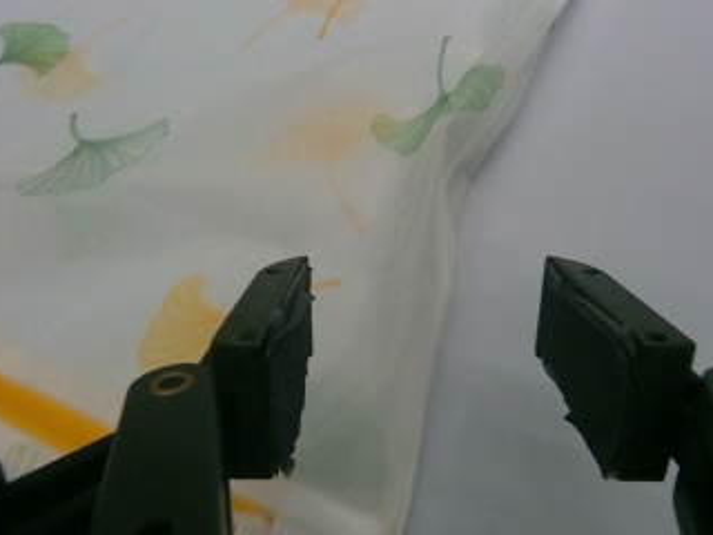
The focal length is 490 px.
Could you estimate how far the spot at (183,215) is from the camera? [m] Just the number.
Answer:
0.175
Which is at a greater distance from the camera, the spot at (549,166) or the spot at (295,88)?
Answer:
spot at (295,88)
i need the depth for the spot at (658,386)
[m] Just the number.
Answer:
0.067
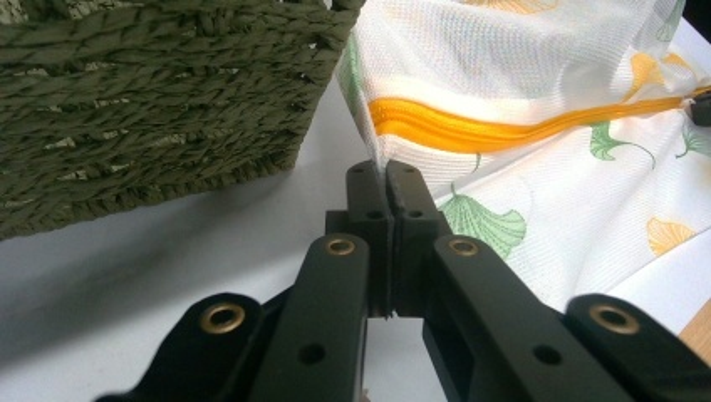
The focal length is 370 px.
Could you estimate how far the spot at (505,376) is from the camera? [m] Just the number.
Answer:
0.050
Which is at a greater distance from the camera, the spot at (74,141) or the spot at (579,173)?
Answer:
spot at (579,173)
i need the depth for the spot at (487,156)
[m] Just the number.
Answer:
0.171
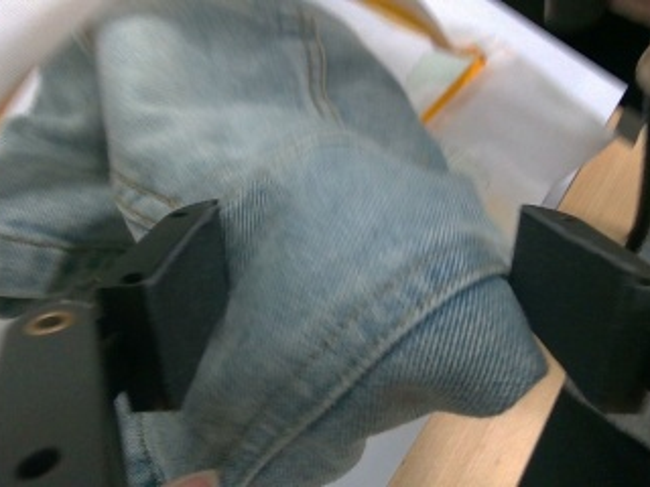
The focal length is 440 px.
Could you estimate how far the spot at (124,352) is from the camera? [m] Just the number.
Answer:
0.071
Which is at a greater distance from the camera, the spot at (508,376) or the spot at (516,183)?
Answer:
spot at (516,183)
i need the depth for the spot at (634,382)
[m] Just the number.
Answer:
0.072
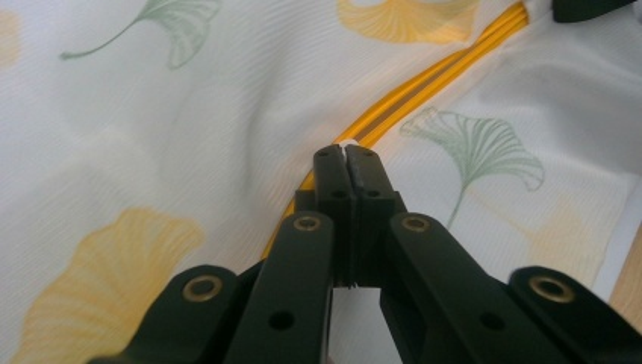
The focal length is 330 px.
Could you estimate how far the spot at (244,149) is from the camera? [m] Just the number.
Answer:
0.112
Which is at a greater distance from the camera, the spot at (595,37) or the spot at (24,78)?
Answer:
spot at (595,37)
i need the depth for the spot at (288,190)
[m] Just the number.
Answer:
0.108
